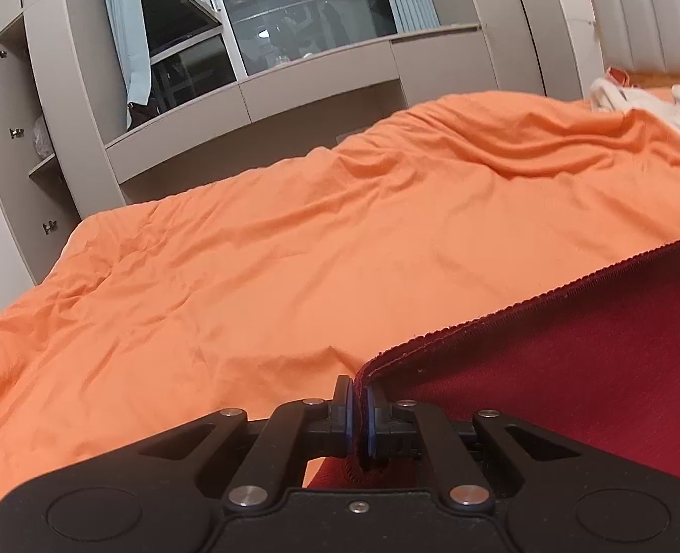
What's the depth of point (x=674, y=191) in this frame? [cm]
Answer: 34.5
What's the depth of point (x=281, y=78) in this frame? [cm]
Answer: 142.2
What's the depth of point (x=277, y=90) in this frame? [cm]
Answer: 144.0
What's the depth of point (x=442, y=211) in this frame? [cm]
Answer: 54.6
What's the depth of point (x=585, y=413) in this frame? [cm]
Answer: 14.5
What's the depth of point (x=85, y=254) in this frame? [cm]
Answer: 84.7
